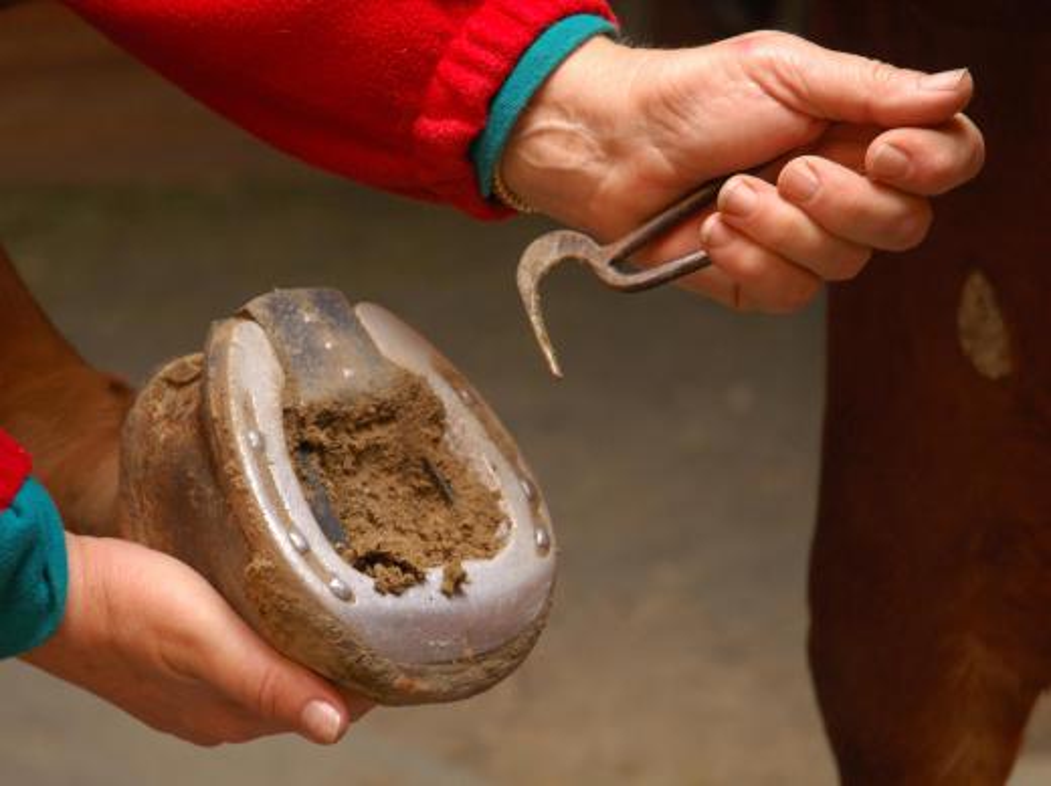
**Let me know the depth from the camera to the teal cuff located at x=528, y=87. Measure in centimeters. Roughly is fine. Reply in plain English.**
107 centimeters.

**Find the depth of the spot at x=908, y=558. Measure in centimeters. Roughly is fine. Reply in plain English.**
Around 114 centimeters.

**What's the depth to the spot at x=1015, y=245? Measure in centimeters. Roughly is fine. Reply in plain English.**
Looks like 106 centimeters.

